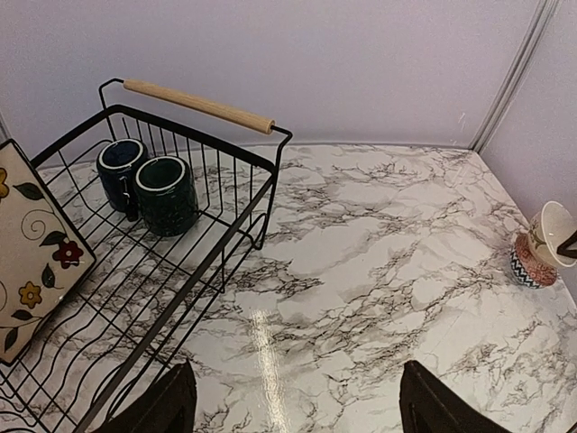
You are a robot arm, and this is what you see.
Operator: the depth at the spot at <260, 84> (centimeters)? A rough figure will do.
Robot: 53 cm, roughly.
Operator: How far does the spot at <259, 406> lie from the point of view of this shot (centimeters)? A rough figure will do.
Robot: I'd say 31 cm.
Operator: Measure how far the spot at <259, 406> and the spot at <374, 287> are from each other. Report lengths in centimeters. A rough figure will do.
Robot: The distance is about 23 cm.
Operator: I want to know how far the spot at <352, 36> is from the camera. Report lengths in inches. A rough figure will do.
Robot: About 19 in from the camera.
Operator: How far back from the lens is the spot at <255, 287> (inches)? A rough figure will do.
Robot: I'd say 16 in.
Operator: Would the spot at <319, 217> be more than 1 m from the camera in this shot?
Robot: Nope.
